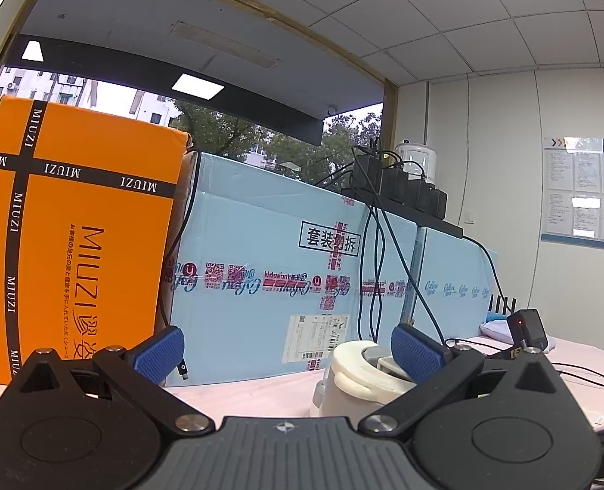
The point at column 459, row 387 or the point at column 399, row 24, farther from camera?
point at column 399, row 24
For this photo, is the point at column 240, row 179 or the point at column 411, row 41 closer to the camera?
point at column 240, row 179
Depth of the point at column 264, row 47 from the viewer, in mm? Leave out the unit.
2756
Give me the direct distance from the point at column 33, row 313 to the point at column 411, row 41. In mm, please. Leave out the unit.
2917
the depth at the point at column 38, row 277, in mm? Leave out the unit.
229
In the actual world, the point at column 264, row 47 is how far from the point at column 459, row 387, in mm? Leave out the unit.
3367
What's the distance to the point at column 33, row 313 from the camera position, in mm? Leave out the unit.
228
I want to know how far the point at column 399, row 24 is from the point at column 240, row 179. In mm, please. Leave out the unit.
2484
